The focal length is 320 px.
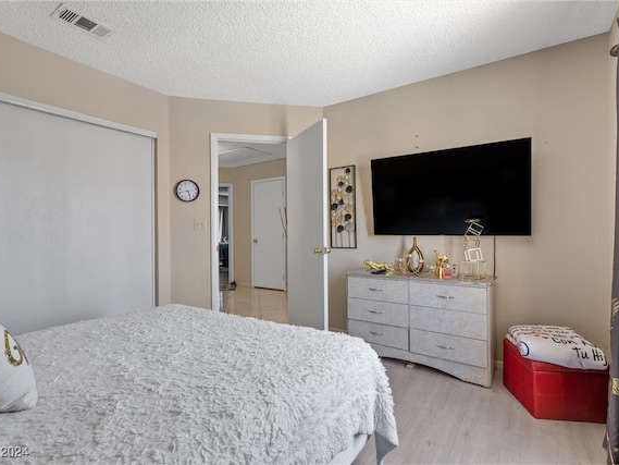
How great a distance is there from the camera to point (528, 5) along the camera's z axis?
6.07ft

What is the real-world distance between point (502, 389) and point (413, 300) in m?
0.82

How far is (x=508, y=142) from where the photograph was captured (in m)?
2.31

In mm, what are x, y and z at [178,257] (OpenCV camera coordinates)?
(-1285, 248, 3184)

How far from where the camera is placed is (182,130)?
319 cm

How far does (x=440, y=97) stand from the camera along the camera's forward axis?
9.07 ft

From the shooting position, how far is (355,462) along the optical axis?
61.5 inches

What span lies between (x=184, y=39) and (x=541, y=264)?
3023mm

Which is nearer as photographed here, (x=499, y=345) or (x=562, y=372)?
(x=562, y=372)

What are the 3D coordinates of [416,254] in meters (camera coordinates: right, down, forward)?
(0.91, 0.19, 2.70)

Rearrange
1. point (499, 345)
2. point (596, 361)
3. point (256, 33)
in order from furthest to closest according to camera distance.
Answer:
point (499, 345) → point (256, 33) → point (596, 361)

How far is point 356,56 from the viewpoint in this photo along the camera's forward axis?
240 cm

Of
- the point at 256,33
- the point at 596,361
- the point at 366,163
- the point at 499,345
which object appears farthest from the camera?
the point at 366,163

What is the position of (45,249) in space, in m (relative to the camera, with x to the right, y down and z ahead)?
(-1.91, 0.13, 2.35)

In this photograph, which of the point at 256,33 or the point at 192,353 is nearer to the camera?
the point at 192,353

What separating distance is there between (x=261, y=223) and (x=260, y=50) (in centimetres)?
383

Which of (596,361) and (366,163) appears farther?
(366,163)

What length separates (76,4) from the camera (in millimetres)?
1882

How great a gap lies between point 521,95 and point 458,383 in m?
2.21

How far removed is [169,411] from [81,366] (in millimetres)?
522

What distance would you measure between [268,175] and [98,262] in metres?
3.57

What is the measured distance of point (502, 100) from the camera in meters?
2.49

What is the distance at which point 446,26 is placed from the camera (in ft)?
6.66
